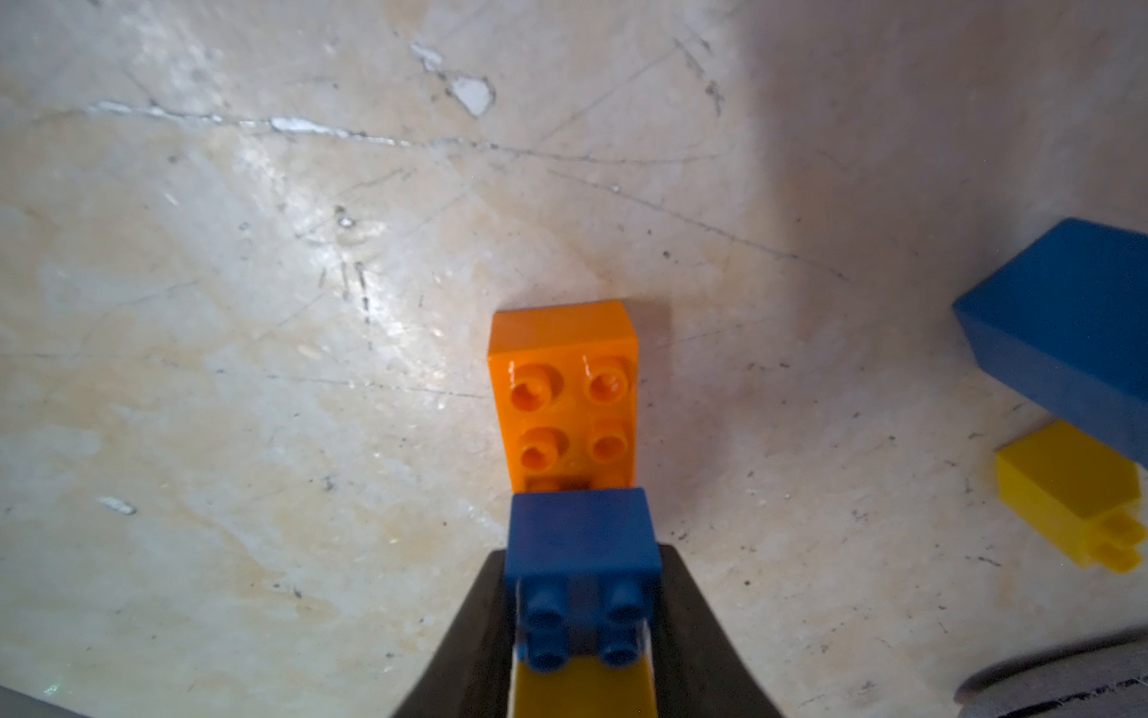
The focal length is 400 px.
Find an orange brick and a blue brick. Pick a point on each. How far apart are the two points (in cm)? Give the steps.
Orange brick: at (564, 352), depth ≈ 8.3 cm
Blue brick: at (583, 559), depth ≈ 7.8 cm
Difference in the image plane ≈ 3.8 cm
Depth difference = 8.3 - 7.8 = 0.5 cm
Straight-line distance = √(difference in the image plane² + depth difference²) = √(3.8² + 0.5²) = 3.8 cm
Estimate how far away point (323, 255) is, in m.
0.09
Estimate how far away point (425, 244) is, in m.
0.09
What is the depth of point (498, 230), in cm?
9.0
